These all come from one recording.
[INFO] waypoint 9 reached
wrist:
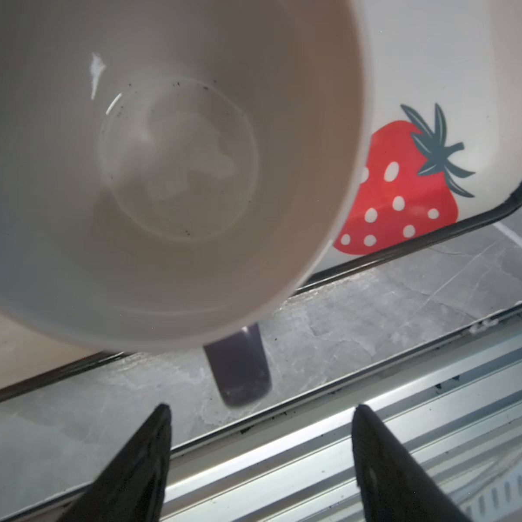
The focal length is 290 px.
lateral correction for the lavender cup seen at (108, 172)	0.061 m left
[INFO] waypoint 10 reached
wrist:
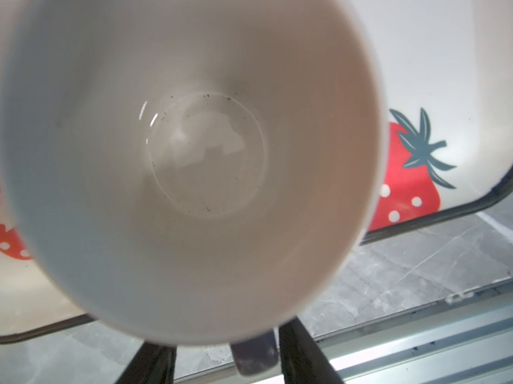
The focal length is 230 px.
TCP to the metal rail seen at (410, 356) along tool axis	0.039 m
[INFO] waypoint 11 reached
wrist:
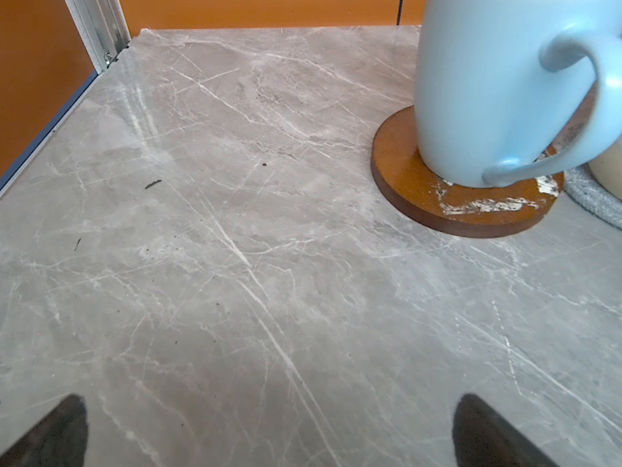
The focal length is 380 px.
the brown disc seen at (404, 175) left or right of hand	right
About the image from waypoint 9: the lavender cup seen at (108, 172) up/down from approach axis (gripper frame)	0.063 m up
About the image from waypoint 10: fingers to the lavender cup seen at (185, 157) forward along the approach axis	0.062 m
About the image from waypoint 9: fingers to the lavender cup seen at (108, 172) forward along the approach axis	0.060 m
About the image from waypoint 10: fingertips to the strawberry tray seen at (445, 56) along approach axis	0.091 m
